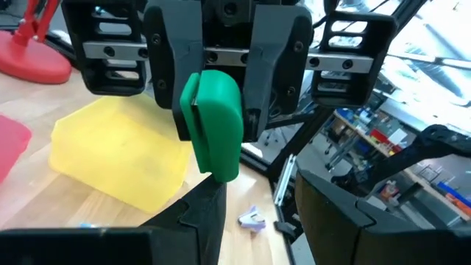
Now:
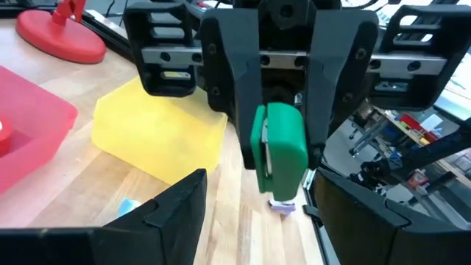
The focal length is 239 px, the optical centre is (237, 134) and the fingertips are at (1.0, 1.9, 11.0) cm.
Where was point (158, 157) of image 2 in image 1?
[121, 177]
